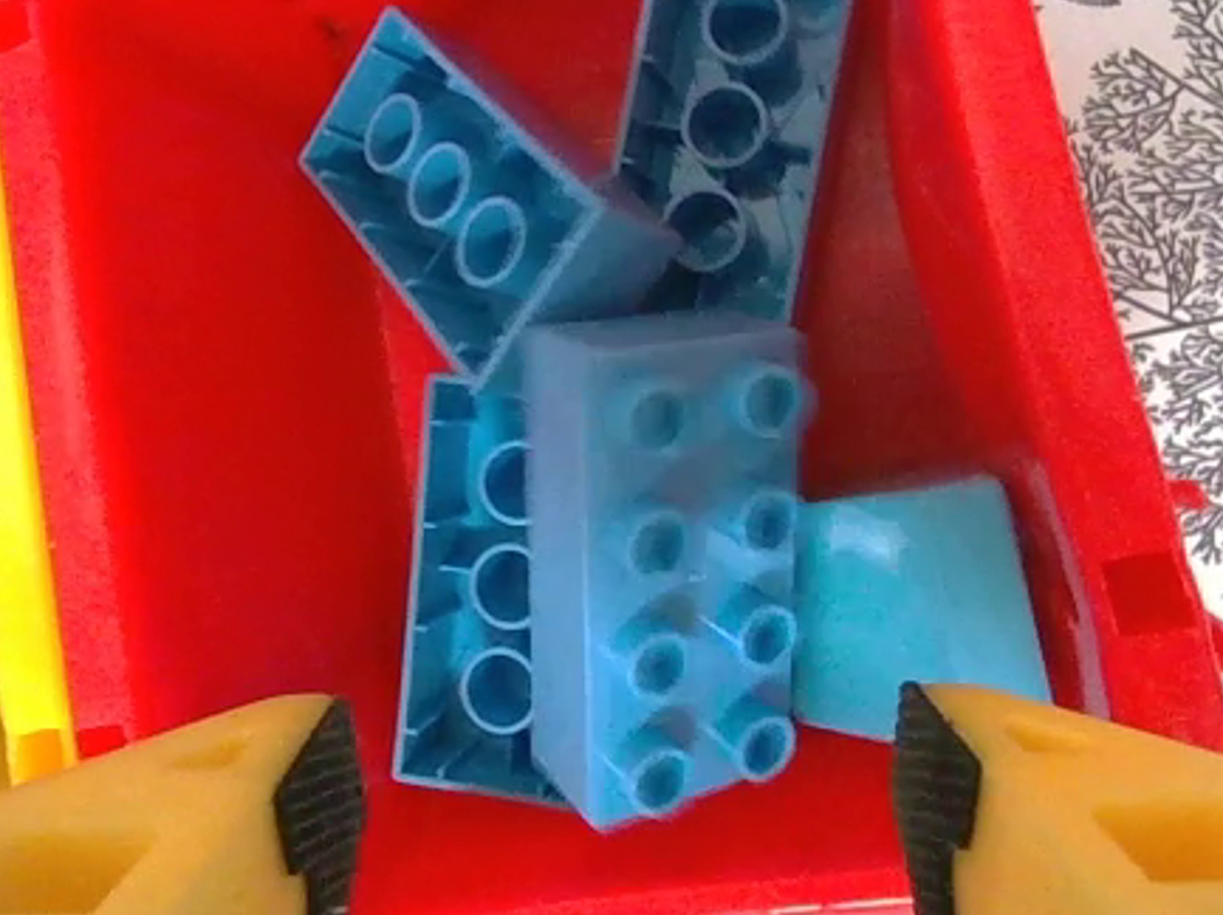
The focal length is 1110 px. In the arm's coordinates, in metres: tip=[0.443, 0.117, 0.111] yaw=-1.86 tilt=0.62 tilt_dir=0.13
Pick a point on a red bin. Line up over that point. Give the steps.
Red bin: pixel (182, 210)
Spot straight below the gripper: (736, 637)
Error right in the picture ≈ -0.072 m
Error up in the picture ≈ 0.058 m
Picture right, in the arm's axes = (cos(yaw), sin(yaw)) = (cos(-1.86), sin(-1.86)) = (-0.285, -0.958)
Picture up, in the arm's axes = (-sin(yaw), cos(yaw)) = (0.958, -0.285)
Move = error right × picture right + error up × picture up = -0.072 × (-0.285, -0.958) + 0.058 × (0.958, -0.285) = (0.076, 0.052) m
New position = tip + move = (0.443, 0.117) + (0.076, 0.052) = (0.519, 0.169) m
Length of the move = √(0.076² + 0.052²) = 0.092 m
Lined up before moving (within 0.02 m)? 0.092 ≥ 0.02, so no
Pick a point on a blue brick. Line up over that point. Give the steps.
Blue brick: pixel (662, 577)
Spot straight below the gripper: (736, 637)
Error right in the picture ≈ -0.009 m
Error up in the picture ≈ 0.008 m
Picture right, in the arm's axes = (cos(yaw), sin(yaw)) = (cos(-1.86), sin(-1.86)) = (-0.285, -0.958)
Picture up, in the arm's axes = (-sin(yaw), cos(yaw)) = (0.958, -0.285)
Move = error right × picture right + error up × picture up = -0.009 × (-0.285, -0.958) + 0.008 × (0.958, -0.285) = (0.010, 0.006) m
New position = tip + move = (0.443, 0.117) + (0.010, 0.006) = (0.453, 0.123) m
Length of the move = √(0.010² + 0.006²) = 0.012 m
Lined up before moving (within 0.02 m)? 0.012 < 0.02, so yes
